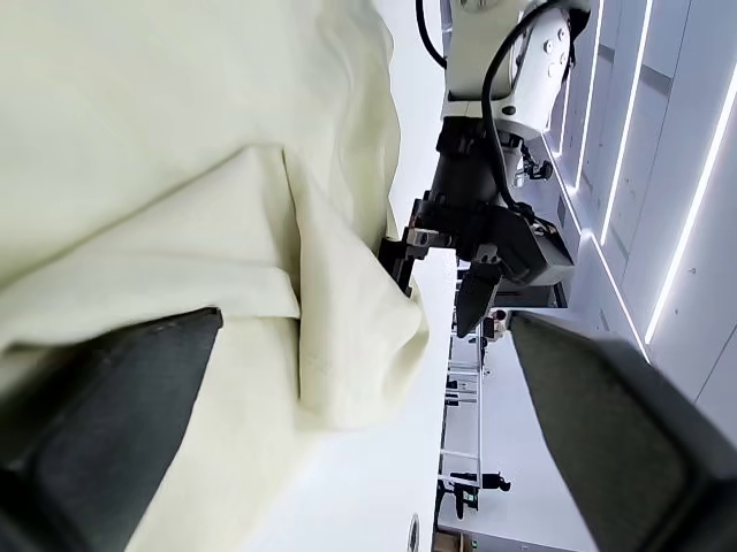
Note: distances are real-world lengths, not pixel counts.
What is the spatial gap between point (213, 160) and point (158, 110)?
0.063 feet

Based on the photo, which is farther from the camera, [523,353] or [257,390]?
[257,390]

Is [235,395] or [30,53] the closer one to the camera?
[30,53]

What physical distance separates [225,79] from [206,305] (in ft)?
0.238

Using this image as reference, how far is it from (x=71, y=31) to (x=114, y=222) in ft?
0.129

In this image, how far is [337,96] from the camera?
0.607 ft

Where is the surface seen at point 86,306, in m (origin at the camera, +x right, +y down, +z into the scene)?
(-0.055, 0.002, 0.068)

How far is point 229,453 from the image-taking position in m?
0.111

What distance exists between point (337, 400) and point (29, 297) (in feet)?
0.387

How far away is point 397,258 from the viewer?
0.230 metres

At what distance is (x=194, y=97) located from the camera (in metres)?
0.100

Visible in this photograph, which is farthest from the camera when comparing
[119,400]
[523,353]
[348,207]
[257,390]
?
[348,207]

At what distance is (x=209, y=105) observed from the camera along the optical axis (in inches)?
4.13

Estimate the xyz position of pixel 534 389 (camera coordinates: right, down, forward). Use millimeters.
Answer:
(40, 23, 85)

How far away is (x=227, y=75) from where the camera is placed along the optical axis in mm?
112

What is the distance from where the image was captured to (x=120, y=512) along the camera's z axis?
0.207ft

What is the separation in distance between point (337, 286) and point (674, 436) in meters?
0.120

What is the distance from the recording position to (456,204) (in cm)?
21.7

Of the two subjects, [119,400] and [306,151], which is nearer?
[119,400]

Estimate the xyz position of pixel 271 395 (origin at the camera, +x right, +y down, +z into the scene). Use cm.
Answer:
(-3.6, 3.7, 13.1)

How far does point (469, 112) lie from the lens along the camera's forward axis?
0.218m

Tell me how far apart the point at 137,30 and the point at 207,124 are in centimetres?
2.6

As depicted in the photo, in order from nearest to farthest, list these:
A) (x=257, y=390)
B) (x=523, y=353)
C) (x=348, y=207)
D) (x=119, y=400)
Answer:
(x=119, y=400), (x=523, y=353), (x=257, y=390), (x=348, y=207)
